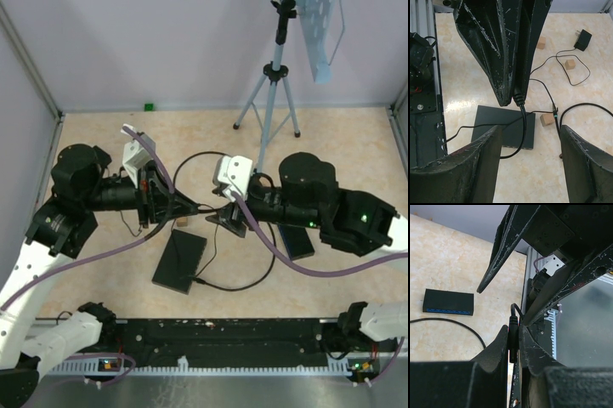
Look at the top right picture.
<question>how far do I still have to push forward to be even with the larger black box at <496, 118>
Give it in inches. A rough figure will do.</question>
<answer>Something like 8 inches.</answer>
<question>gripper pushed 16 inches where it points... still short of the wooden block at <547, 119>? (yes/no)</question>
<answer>no</answer>
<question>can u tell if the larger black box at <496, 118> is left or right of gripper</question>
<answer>The answer is left.</answer>
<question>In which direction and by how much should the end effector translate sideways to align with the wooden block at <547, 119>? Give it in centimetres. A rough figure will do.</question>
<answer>Close to 4 centimetres to the right.</answer>
